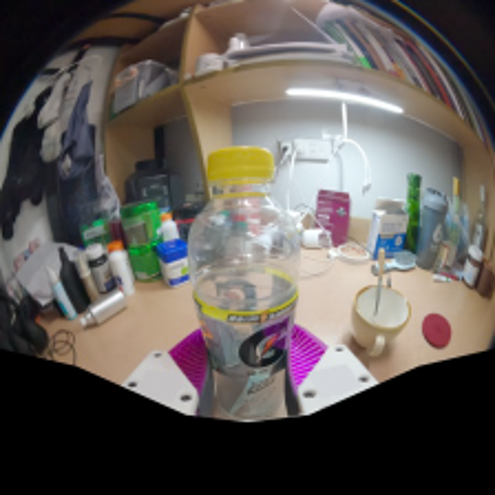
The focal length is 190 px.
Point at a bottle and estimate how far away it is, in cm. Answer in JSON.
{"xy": [244, 281], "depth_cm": 7.6}
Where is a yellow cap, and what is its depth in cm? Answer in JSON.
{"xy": [239, 164], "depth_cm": 7.7}
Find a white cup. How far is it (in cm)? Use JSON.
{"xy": [372, 332], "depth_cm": 18.2}
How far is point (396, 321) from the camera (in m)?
0.198
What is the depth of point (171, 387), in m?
0.061
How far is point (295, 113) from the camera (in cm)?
59.5
